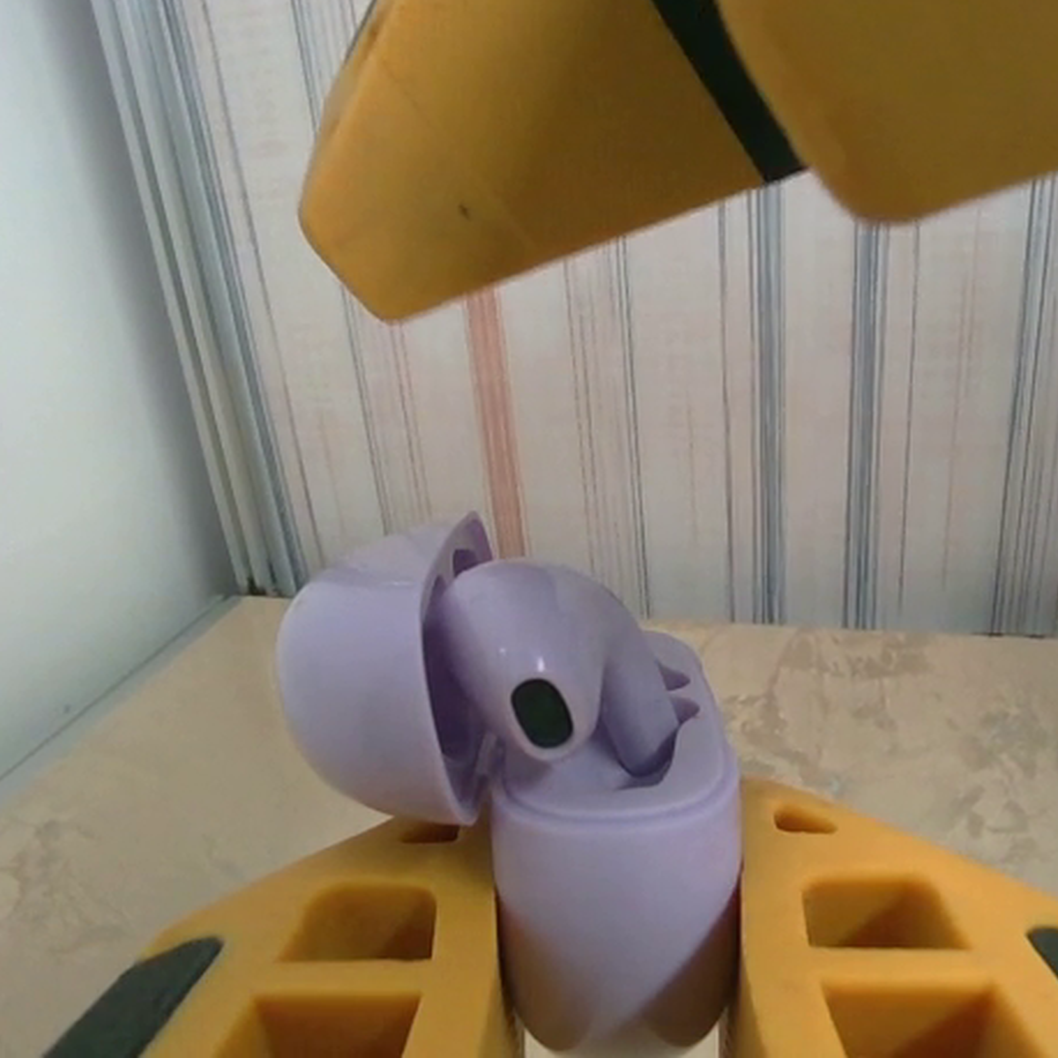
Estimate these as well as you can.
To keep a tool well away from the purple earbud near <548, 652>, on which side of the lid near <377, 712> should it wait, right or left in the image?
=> left
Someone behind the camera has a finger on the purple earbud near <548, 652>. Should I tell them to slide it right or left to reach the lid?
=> left
